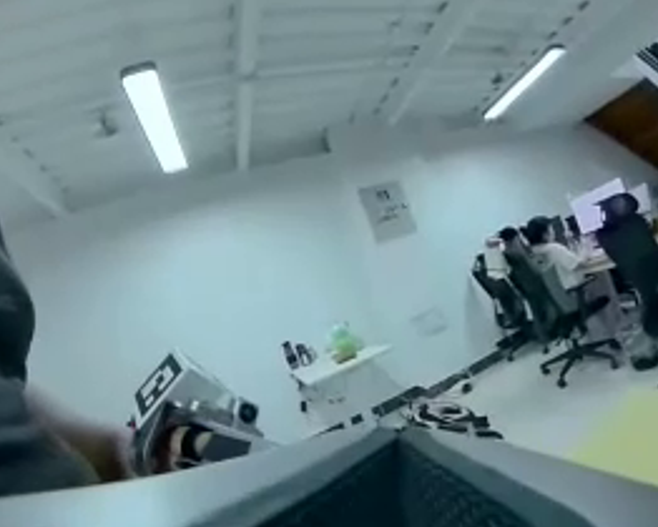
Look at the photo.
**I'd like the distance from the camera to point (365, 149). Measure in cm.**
386.3 cm

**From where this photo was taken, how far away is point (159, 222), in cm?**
343.5 cm

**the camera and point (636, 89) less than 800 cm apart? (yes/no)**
yes

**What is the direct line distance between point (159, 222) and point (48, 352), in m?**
1.529 m

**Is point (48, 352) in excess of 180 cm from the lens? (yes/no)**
yes

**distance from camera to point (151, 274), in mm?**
3323 mm

